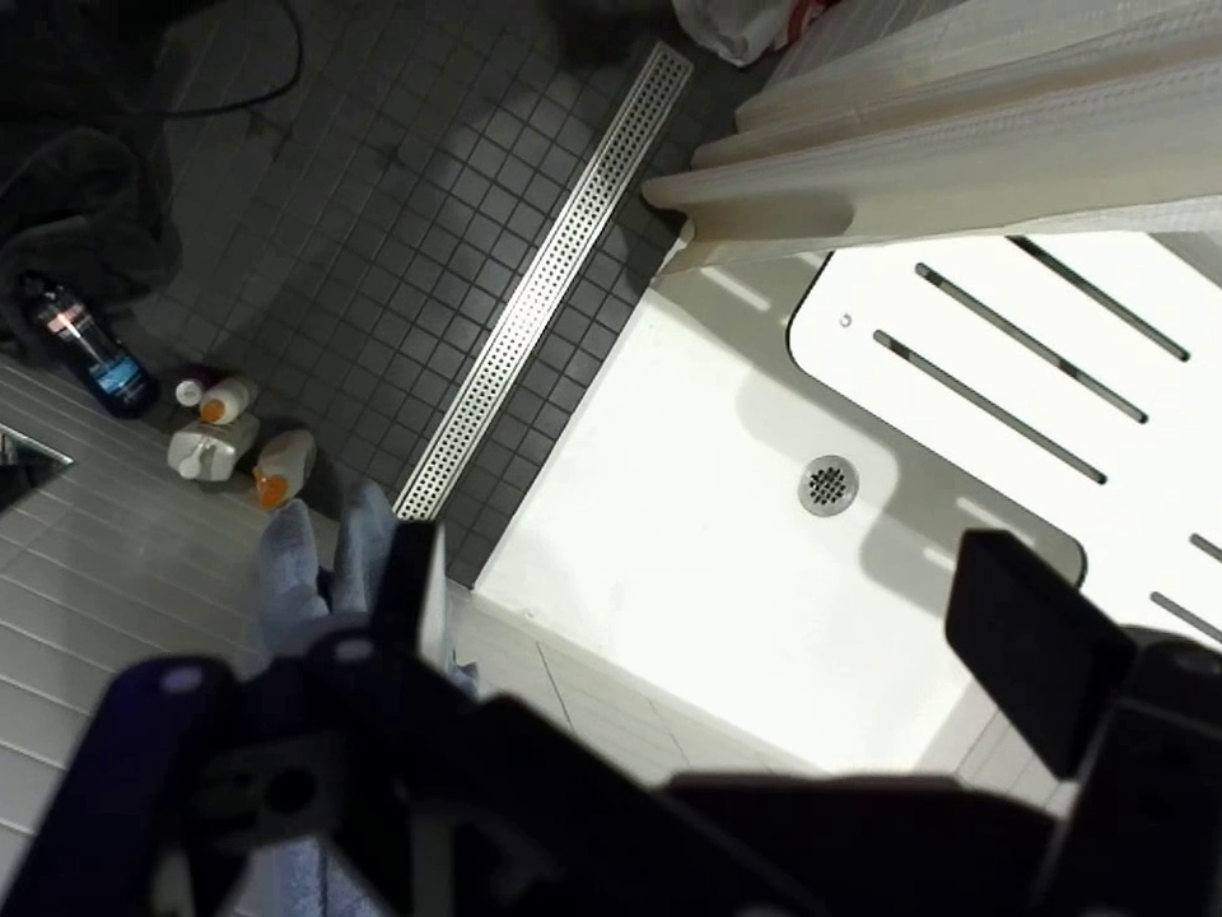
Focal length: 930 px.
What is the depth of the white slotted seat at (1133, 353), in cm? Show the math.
True span: about 34.6 cm
Edges: (1024, 507), (1194, 269)
Span in pixels = sqrt((1194 - 1024)^2 + (507 - 269)^2) = 292 px
Distance from the camera = focal length * true span / span in pixels = 930 * 34.6 / 292 = 110.2 cm
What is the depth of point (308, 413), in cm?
155.7
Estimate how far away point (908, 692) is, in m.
1.82
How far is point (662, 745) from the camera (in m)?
1.50
